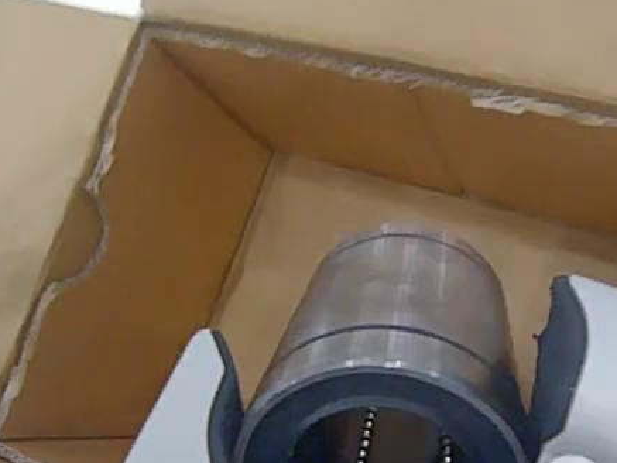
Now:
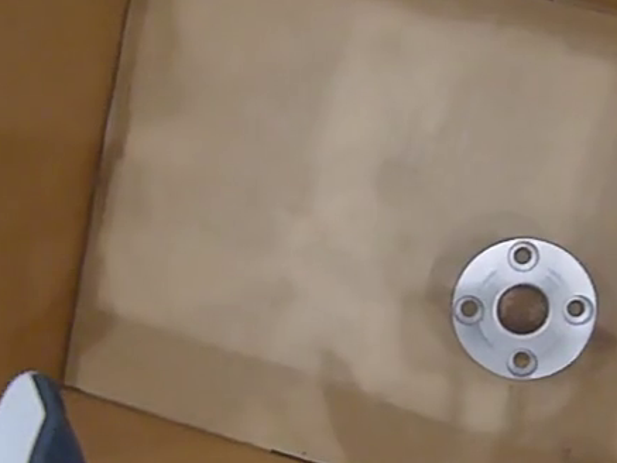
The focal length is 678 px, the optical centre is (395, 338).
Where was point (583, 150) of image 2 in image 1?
[525, 302]
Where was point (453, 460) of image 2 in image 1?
out of view
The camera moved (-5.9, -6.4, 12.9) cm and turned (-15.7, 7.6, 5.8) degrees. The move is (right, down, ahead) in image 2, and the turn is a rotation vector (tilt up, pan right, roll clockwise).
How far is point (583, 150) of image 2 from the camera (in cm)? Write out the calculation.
In image 1: (525, 302)
Lens distortion: small
Without the rotation = (525, 302) rotated by (15.7, -7.6, -5.8) degrees = (424, 101)
Shift in x = 424 - 583 = -159 px
Pixels from centre = 424 - 395 = 29 px
Depth = (focal length * move right - pixels from centre * move ahead) / shift = (678 * (-5.9) - 29 * 12.9) / (-159) = (-4000.2 - 374.1) / (-159) = -4374.3 / (-159) = 27.5 cm
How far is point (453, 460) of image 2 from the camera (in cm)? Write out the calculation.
In image 1: out of view, so can't triangulate
Depth ~ 30.1 cm
